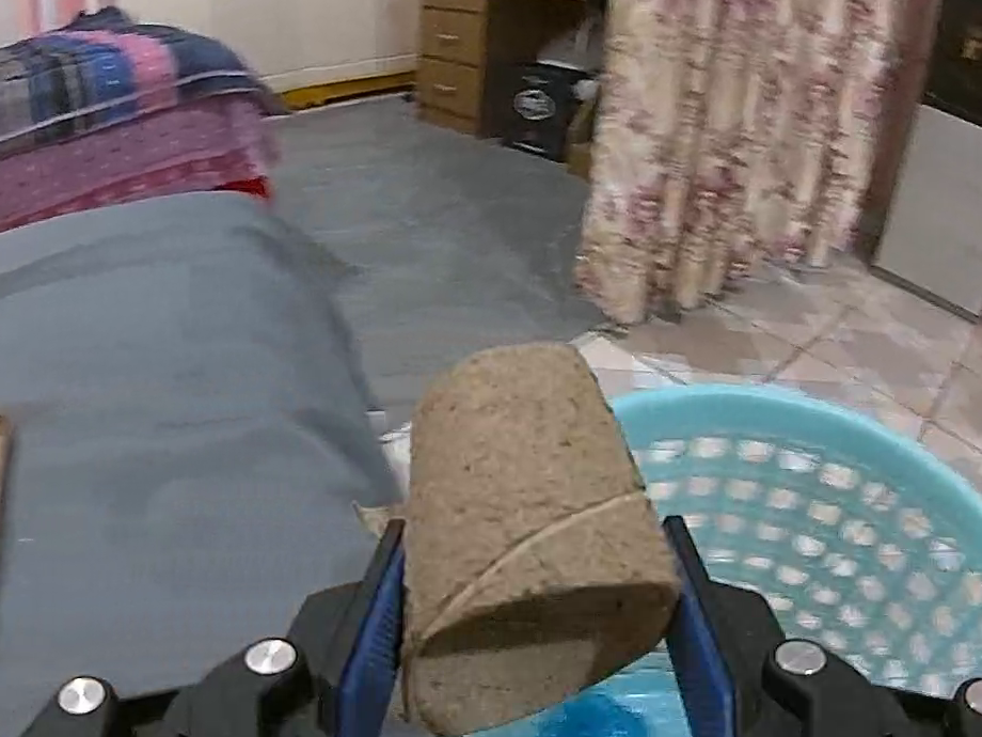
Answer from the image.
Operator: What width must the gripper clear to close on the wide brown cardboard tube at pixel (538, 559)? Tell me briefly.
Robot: 1.6 inches, roughly.
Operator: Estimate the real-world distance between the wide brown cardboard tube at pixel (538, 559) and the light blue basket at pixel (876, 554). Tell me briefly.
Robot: roughly 10.9 inches
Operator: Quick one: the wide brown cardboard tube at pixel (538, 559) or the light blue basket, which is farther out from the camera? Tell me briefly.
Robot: I think the light blue basket.
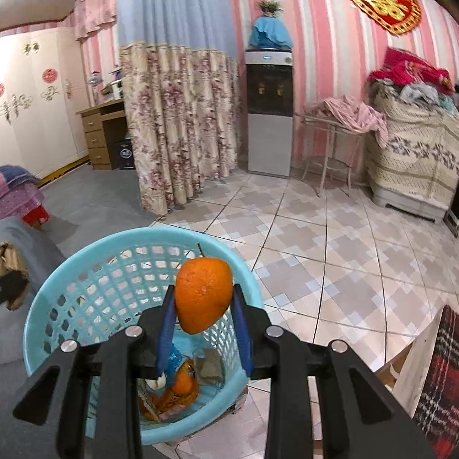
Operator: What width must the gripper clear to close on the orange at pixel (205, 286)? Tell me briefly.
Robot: 1.1 inches, roughly.
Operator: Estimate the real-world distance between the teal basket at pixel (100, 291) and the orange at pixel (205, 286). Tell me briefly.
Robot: roughly 9.3 inches
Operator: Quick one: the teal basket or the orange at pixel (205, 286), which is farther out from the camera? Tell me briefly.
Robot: I think the teal basket.
